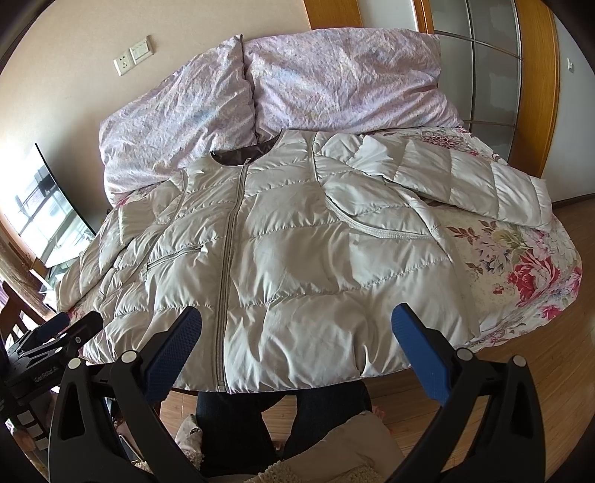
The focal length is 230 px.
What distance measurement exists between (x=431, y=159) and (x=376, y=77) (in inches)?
10.87

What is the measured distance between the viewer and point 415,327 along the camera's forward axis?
0.277 feet

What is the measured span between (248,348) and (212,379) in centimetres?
5.8

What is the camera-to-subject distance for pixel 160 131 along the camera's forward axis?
1.839 feet

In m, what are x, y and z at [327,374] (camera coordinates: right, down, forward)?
(0.028, 0.122, 0.184)

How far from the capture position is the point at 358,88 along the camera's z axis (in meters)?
0.465

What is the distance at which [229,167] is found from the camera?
0.515 meters

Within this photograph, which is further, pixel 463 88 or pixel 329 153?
pixel 463 88

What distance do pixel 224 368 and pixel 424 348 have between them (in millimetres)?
204

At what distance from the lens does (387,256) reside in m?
0.252

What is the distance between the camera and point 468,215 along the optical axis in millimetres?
296

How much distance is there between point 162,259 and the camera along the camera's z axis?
0.328m

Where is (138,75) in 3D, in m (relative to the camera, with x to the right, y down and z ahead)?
(-0.571, -0.595, 0.506)

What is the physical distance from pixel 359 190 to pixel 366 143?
0.162 meters

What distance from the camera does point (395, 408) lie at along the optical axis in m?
0.668

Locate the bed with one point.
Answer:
(521, 260)

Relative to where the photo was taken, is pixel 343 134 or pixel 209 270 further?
pixel 343 134

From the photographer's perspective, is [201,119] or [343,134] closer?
[343,134]
